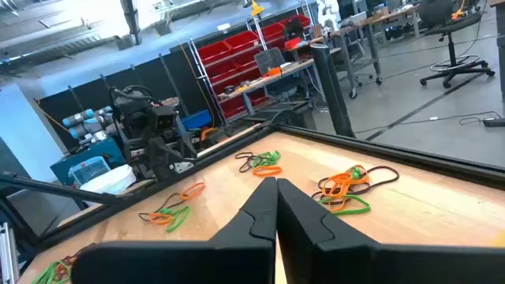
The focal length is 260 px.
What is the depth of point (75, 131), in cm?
250.9
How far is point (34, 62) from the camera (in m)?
3.844
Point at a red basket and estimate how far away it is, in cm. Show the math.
Position in the image: (215, 51)
Edges: (200, 57), (228, 46)
Apparent size = sqrt((228 - 200)**2 + (57 - 46)**2) = 30 px
Physical size ~ 44.3 cm
Depth = focal length * physical size / apparent size = 260 * 44.3 / 30 = 383.9 cm
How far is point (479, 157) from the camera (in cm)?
161.9
